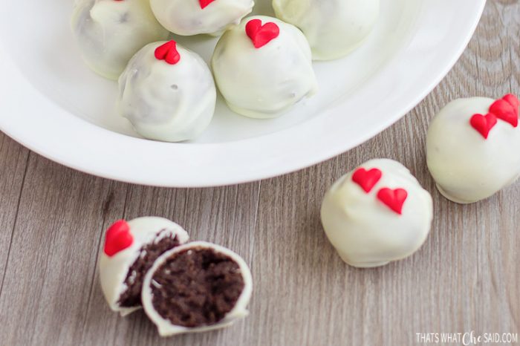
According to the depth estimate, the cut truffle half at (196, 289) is 0.315 meters from the camera.
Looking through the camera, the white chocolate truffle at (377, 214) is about 0.318 meters away.
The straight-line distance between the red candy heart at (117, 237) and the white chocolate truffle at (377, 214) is 0.082 meters.
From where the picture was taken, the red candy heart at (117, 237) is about 0.315 meters away.
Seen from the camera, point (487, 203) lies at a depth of 0.349 meters.
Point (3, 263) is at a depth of 0.340 meters.
